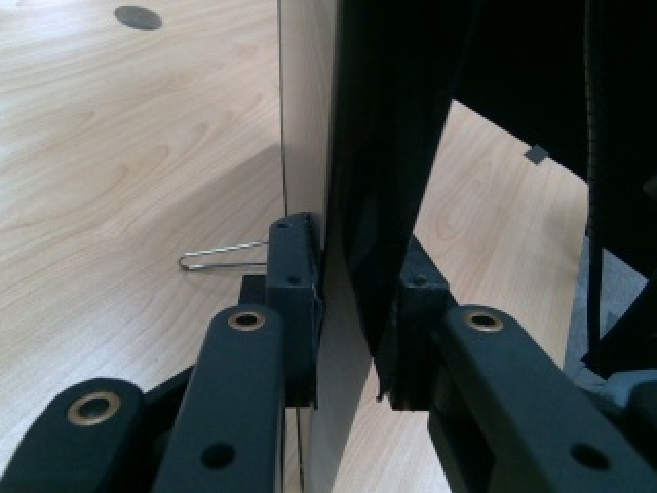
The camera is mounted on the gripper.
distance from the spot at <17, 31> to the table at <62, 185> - 7.8 in.
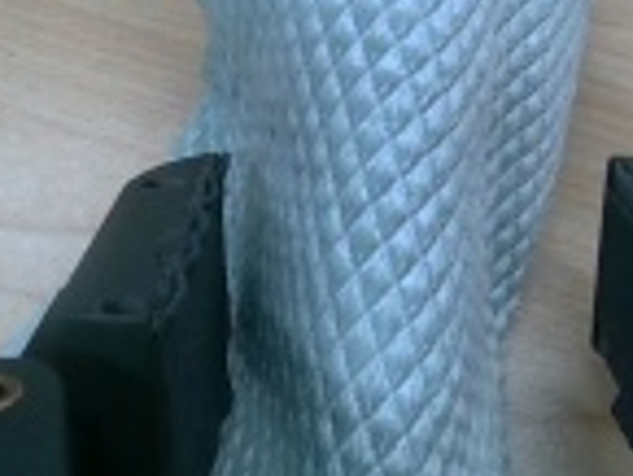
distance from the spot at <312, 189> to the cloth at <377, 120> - 0.3 in.
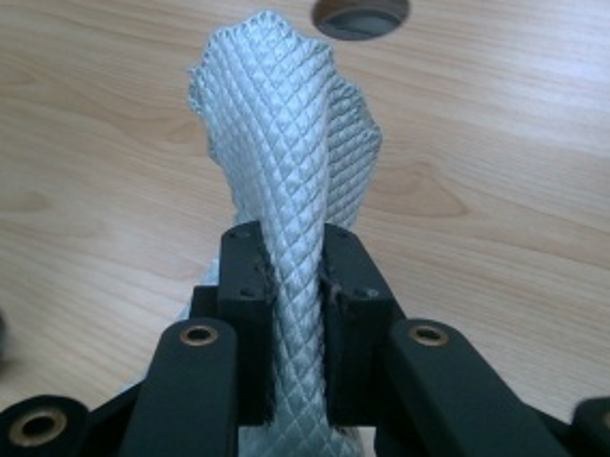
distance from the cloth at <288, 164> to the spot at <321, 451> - 2.0 in.
